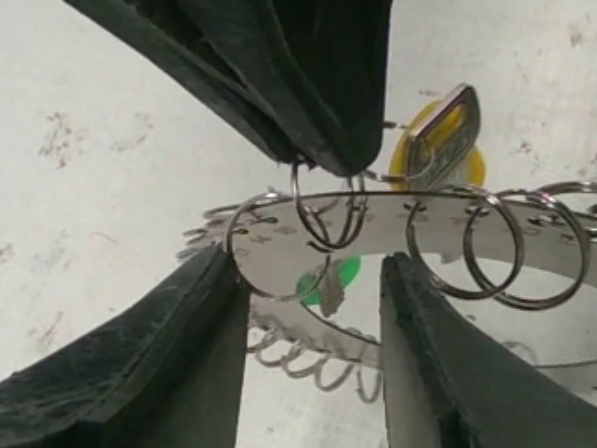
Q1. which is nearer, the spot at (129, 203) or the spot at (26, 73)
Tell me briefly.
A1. Looks like the spot at (129, 203).

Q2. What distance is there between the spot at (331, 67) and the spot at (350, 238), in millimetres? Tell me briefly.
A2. Around 45mm.

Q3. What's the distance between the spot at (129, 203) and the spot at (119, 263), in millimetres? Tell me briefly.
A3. 31mm or so.

